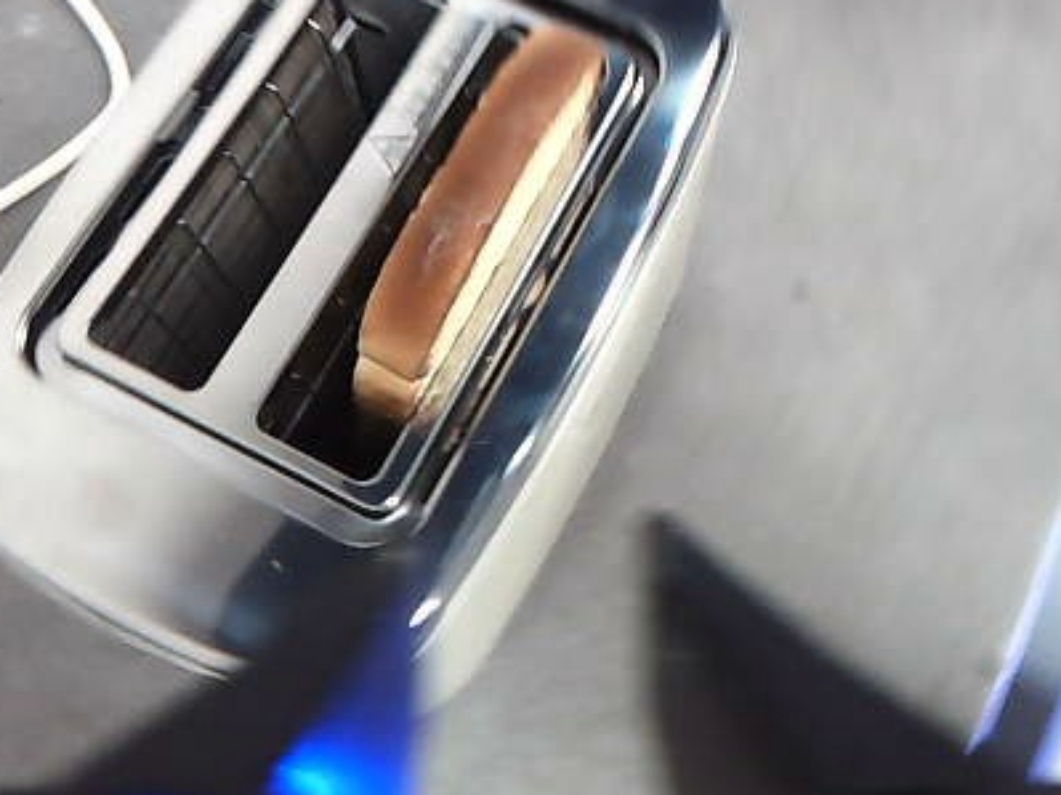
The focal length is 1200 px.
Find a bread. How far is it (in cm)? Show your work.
Position in the image: (493, 195)
Opposite edges: (373, 410), (580, 33)
Size in pixels = √((580 − 373)² + (410 − 33)²) = 430 px
True size ≈ 11.9 cm
Distance = focal length × true size / size in pixels = 1200 × 11.9 / 430 = 33.2 cm
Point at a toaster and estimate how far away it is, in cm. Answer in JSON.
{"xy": [155, 440], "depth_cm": 32.0}
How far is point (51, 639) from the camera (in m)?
0.479
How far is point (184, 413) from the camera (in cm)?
32.3
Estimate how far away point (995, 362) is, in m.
0.509
